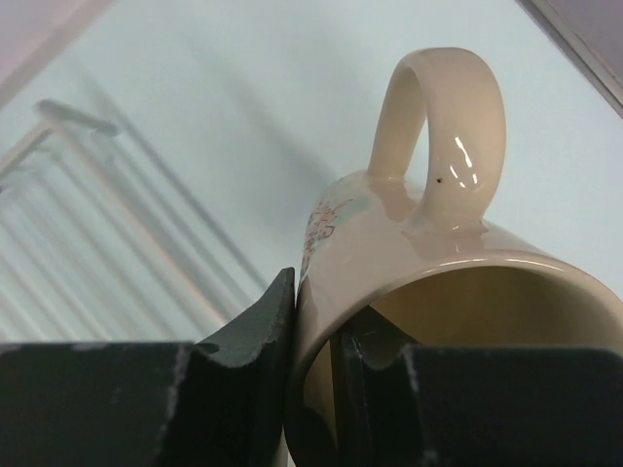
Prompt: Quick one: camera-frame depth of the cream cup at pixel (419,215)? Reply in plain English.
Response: The cream cup at pixel (419,215) appears at a camera distance of 4.1 inches.

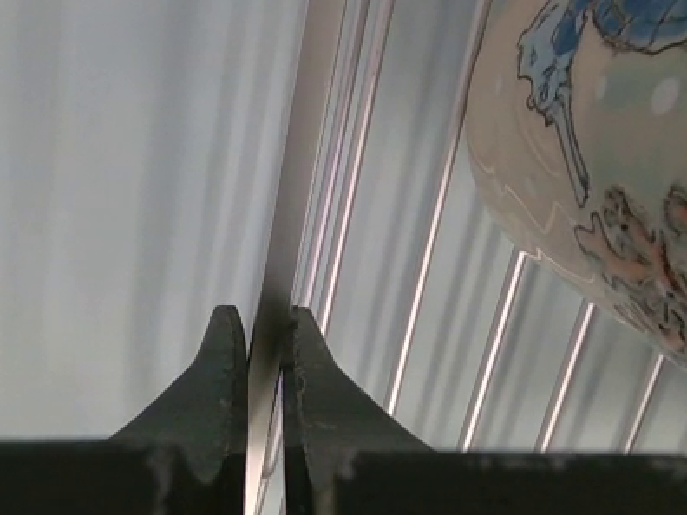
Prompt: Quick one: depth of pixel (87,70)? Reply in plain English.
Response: Pixel (87,70) appears at a camera distance of 7.6 inches.

